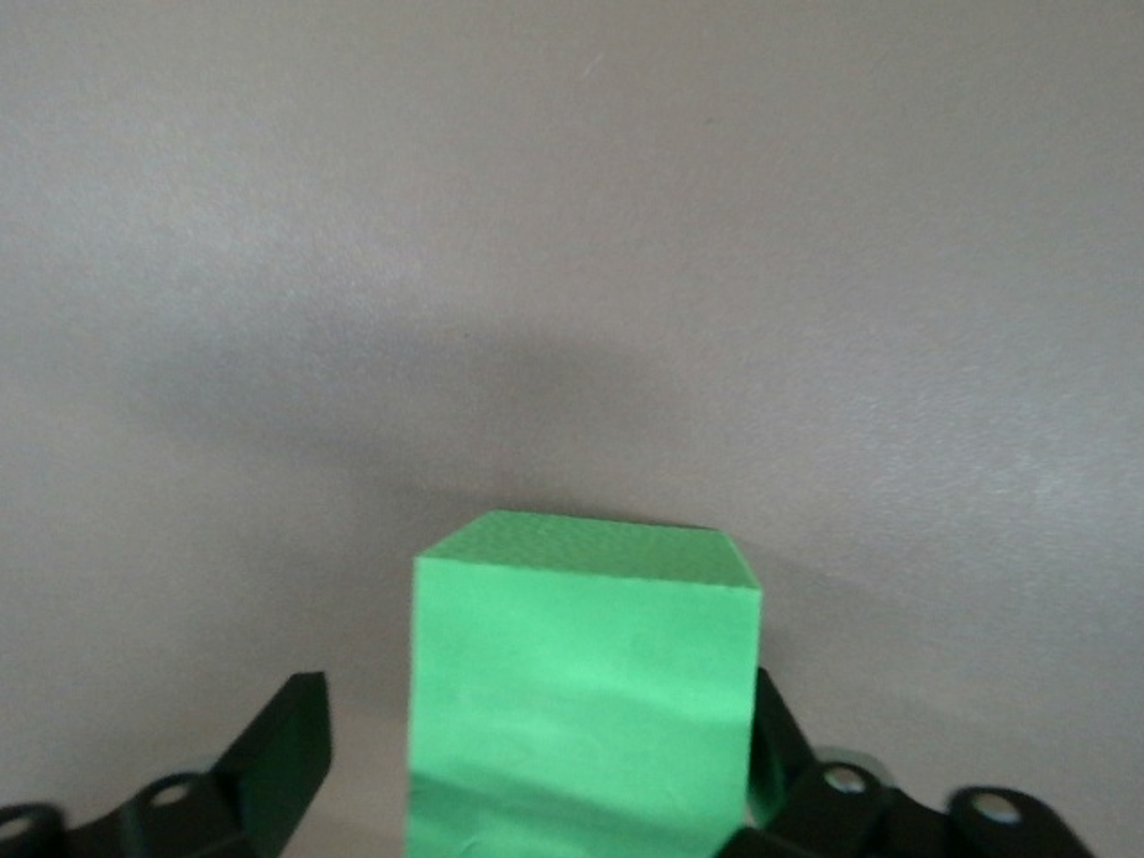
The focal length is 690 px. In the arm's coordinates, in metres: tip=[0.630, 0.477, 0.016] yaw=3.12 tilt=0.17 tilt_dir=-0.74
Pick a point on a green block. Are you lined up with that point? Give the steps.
Green block: pixel (580, 689)
Where the gripper would land: (530, 683)
Error right in the image ≈ 0.018 m
Error up in the image ≈ 0.016 m
Image right, in the arm's axes = (cos(yaw), sin(yaw)) = (cos(3.12), sin(3.12)) = (-1.000, 0.022)
Image up, in the arm's axes = (-sin(yaw), cos(yaw)) = (-0.022, -1.000)
Move = error right · image right + error up · image up = 0.018 · (-1.000, 0.022) + 0.016 · (-0.022, -1.000) = (-0.018, -0.016) m
Goal = tip + move = (0.630, 0.477) + (-0.018, -0.016) = (0.612, 0.461) m
Length of the move = √((-0.018)² + (-0.016)²) = 0.024 m
Lined up (within 0.02 m)? 0.024 ≥ 0.02, so no
